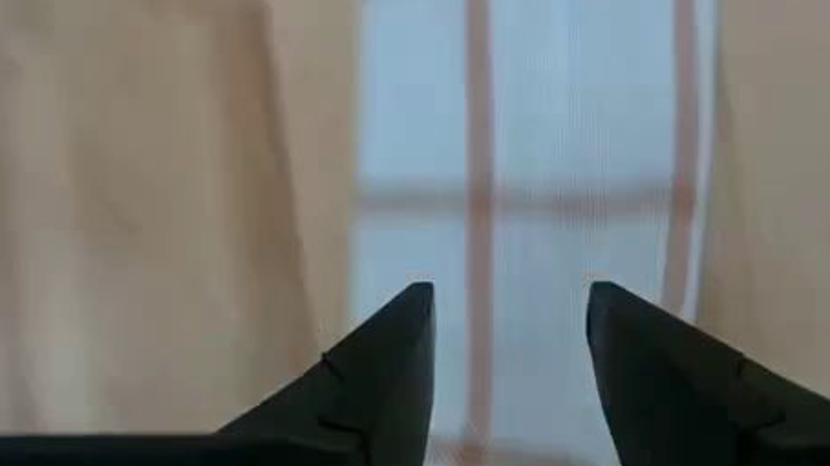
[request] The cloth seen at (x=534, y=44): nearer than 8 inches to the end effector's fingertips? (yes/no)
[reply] Yes
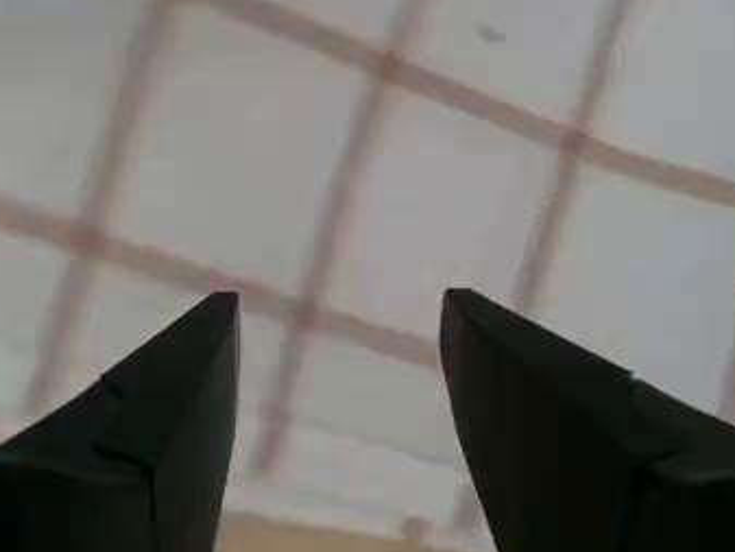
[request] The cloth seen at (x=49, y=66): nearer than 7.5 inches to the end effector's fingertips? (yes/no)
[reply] Yes
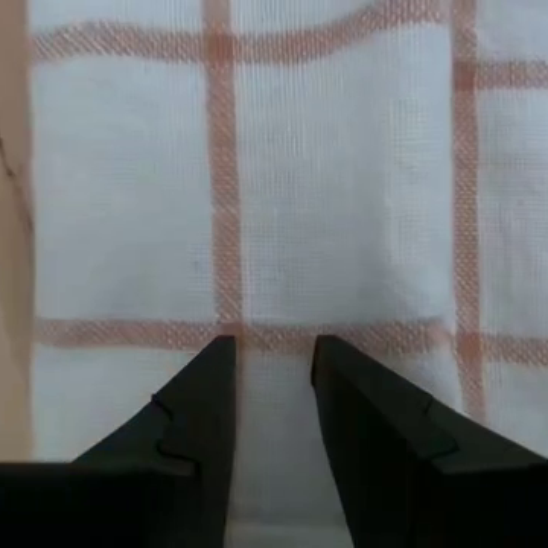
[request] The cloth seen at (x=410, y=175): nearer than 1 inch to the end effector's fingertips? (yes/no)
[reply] No
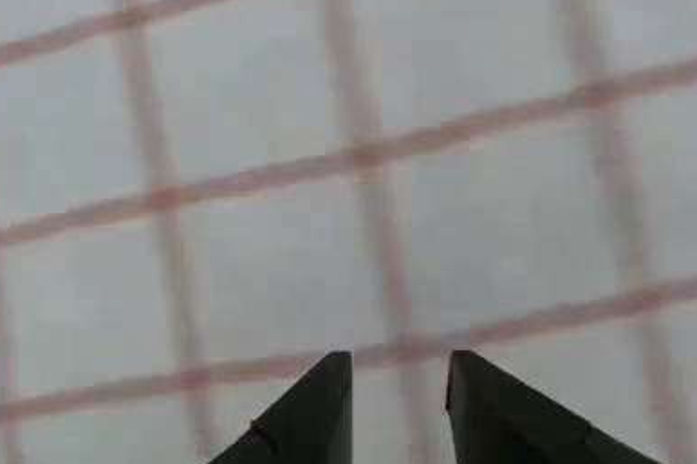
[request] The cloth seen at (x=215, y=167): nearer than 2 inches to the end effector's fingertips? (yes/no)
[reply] No
